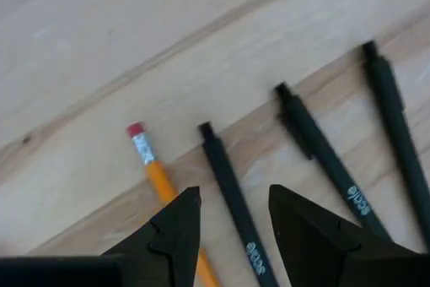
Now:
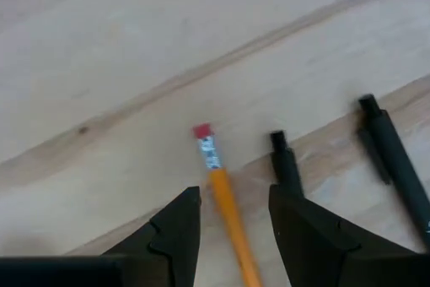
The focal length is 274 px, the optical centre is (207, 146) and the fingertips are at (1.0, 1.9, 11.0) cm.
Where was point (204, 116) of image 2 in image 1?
[137, 115]
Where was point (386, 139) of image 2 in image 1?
[302, 120]
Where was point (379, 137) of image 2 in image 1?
[296, 119]
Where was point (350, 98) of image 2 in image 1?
[269, 86]
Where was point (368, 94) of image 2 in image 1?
[281, 82]
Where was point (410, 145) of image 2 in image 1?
[325, 124]
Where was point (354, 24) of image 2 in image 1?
[263, 22]
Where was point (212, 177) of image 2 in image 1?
[149, 170]
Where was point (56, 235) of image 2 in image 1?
[14, 237]
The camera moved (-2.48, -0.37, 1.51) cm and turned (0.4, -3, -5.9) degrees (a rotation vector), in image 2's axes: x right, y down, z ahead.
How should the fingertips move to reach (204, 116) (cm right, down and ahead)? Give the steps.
In image 1: (137, 115)
Lens distortion: small
Without the rotation = (137, 115) rotated by (-0.4, 3, 5.9) degrees = (156, 111)
Parallax in x = 156 - 204 = -48 px
Pixels from centre = 156 - 207 = -51 px
Depth = (focal length * move right - pixels from centre * move ahead) / parallax = (274 * (-2.48) - (-51) * 1.51) / (-48) = (-679.52 - (-77.01)) / (-48) = -602.51 / (-48) = 12.6 cm
Right of the camera = (x - centre x) * depth / focal length = (204 - 207) * 12.6 / 274 = -0.1 cm
Down from the camera = (y - centre y) * depth / focal length = (116 - 146) * 12.6 / 274 = -1.4 cm
Offset = (right, down, depth) - fingertips = (-0.1, -1.4, 12.6) - (1.0, 1.9, 11.0) = (-1.1, -3.3, 1.6) cm
Is that point where the fingertips would close? no
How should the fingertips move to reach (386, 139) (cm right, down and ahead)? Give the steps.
In image 1: (302, 120)
Lens distortion: small
Without the rotation = (302, 120) rotated by (-0.4, 3, 5.9) degrees = (320, 132)
Parallax in x = 320 - 386 = -66 px
Pixels from centre = 320 - 207 = 113 px
Depth = (focal length * move right - pixels from centre * move ahead) / parallax = (274 * (-2.48) - 113 * 1.51) / (-66) = (-679.52 - 170.63) / (-66) = -850.15 / (-66) = 12.9 cm
Right of the camera = (x - centre x) * depth / focal length = (386 - 207) * 12.9 / 274 = 8.4 cm
Down from the camera = (y - centre y) * depth / focal length = (139 - 146) * 12.9 / 274 = -0.3 cm
Offset = (right, down, depth) - fingertips = (8.4, -0.3, 12.9) - (1.0, 1.9, 11.0) = (7.4, -2.2, 1.9) cm
Is that point where the fingertips would close? no
